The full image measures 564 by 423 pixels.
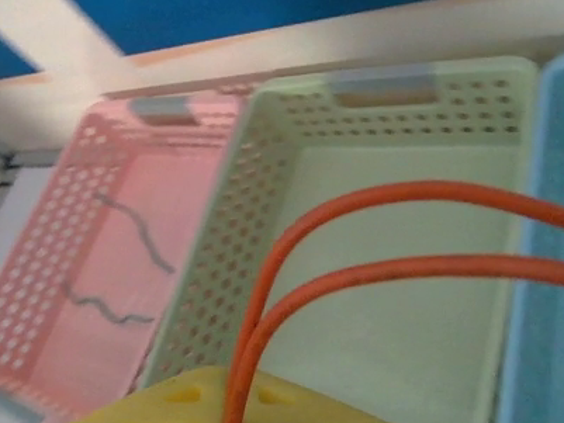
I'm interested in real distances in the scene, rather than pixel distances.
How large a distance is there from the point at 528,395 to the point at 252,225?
0.232m

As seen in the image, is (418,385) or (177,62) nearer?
(418,385)

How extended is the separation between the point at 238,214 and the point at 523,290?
0.220m

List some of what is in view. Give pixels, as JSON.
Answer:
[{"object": "orange cable", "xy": [439, 190]}]

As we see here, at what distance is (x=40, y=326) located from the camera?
527 millimetres

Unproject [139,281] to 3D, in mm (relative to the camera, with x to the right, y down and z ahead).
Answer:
(-135, 67, 516)

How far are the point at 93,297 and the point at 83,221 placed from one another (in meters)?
0.082

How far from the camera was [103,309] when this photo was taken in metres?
0.518

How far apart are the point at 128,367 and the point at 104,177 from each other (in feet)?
0.683

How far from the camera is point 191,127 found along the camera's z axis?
51.6 cm

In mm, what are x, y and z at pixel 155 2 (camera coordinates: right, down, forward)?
(-97, -161, 411)

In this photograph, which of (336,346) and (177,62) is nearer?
(336,346)

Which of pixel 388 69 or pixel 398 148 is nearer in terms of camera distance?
pixel 388 69

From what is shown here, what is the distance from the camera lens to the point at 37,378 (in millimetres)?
515

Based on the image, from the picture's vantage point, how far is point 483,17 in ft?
1.145

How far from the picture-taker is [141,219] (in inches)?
21.87

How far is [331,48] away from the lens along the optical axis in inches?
16.09

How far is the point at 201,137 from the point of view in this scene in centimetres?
52.4
